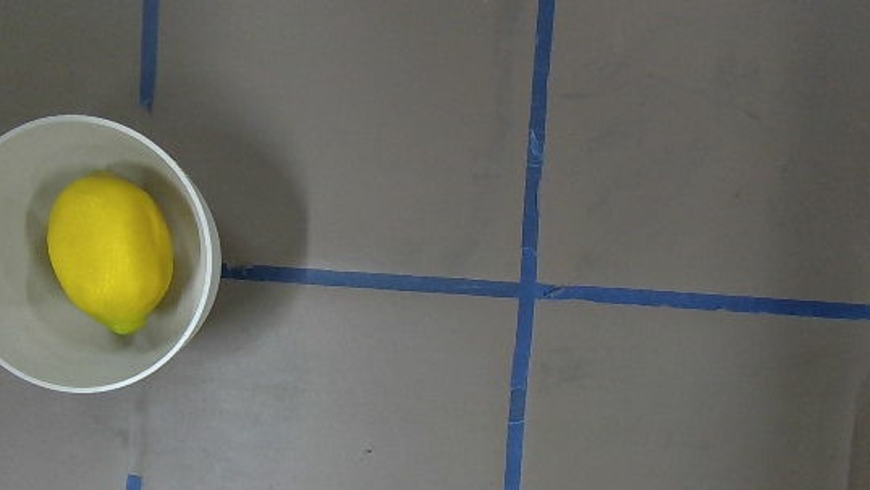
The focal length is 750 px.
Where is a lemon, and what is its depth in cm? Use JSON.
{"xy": [110, 245], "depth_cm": 42.0}
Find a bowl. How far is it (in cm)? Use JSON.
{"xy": [13, 304], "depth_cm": 44.1}
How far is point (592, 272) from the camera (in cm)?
47.1
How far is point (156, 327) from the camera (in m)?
0.483
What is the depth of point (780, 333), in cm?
47.0
